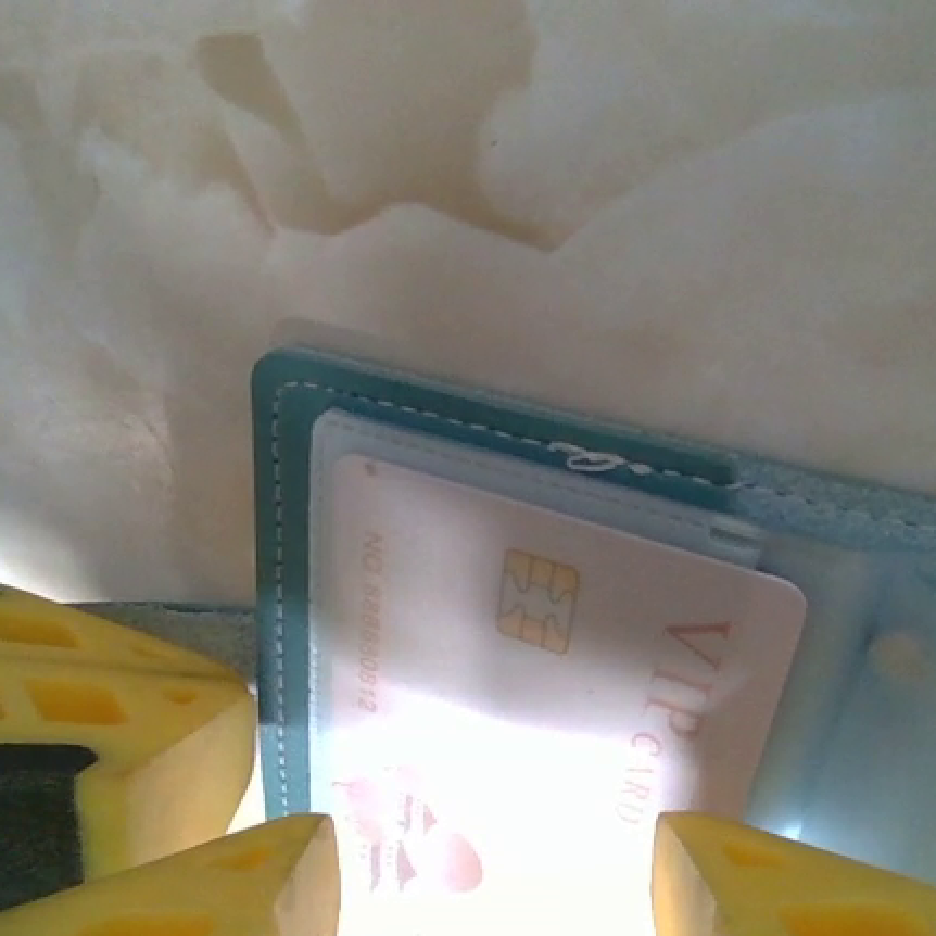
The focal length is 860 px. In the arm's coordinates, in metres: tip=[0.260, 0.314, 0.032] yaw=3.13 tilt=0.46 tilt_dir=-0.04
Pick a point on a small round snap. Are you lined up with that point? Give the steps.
Small round snap: at (906, 652)
Spot straight below the gripper: (552, 766)
Gap right in the picture ≈ 0.036 m
Gap up in the picture ≈ 0.023 m
Picture right, in the arm's axes = (cos(yaw), sin(yaw)) = (cos(3.13), sin(3.13)) = (-1.000, 0.012)
Picture up, in the arm's axes = (-sin(yaw), cos(yaw)) = (-0.012, -1.000)
Move = gap right × picture right + gap up × picture up = 0.036 × (-1.000, 0.012) + 0.023 × (-0.012, -1.000) = (-0.036, -0.023) m
Target = tip + move = (0.260, 0.314) + (-0.036, -0.023) = (0.224, 0.291) m
Length of the move = √((-0.036)² + (-0.023)²) = 0.043 m
Lined up (within 0.02 m)? 0.043 ≥ 0.02, so no
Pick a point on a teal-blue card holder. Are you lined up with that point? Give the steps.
Teal-blue card holder: at (283, 544)
Spot straight below the gripper: (552, 766)
Gap right in the picture ≈ -0.039 m
Gap up in the picture ≈ 0.022 m
Picture right, in the arm's axes = (cos(yaw), sin(yaw)) = (cos(3.13), sin(3.13)) = (-1.000, 0.012)
Picture up, in the arm's axes = (-sin(yaw), cos(yaw)) = (-0.012, -1.000)
Move = gap right × picture right + gap up × picture up = -0.039 × (-1.000, 0.012) + 0.022 × (-0.012, -1.000) = (0.039, -0.022) m
Target = tip + move = (0.260, 0.314) + (0.039, -0.022) = (0.299, 0.292) m
Length of the move = √(0.039² + (-0.022)²) = 0.045 m
Lined up (within 0.02 m)? 0.045 ≥ 0.02, so no
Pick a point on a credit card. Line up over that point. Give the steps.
Credit card: at (559, 652)
Spot straight below the gripper: (552, 766)
Gap right in the picture ≈ 0.001 m
Gap up in the picture ≈ 0.016 m
Picture right, in the arm's axes = (cos(yaw), sin(yaw)) = (cos(3.13), sin(3.13)) = (-1.000, 0.012)
Picture up, in the arm's axes = (-sin(yaw), cos(yaw)) = (-0.012, -1.000)
Move = gap right × picture right + gap up × picture up = 0.001 × (-1.000, 0.012) + 0.016 × (-0.012, -1.000) = (-0.001, -0.016) m
Target = tip + move = (0.260, 0.314) + (-0.001, -0.016) = (0.259, 0.298) m
Length of the move = √((-0.001)² + (-0.016)²) = 0.016 m
Lined up before moving (within 0.02 m)? 0.016 < 0.02, so yes
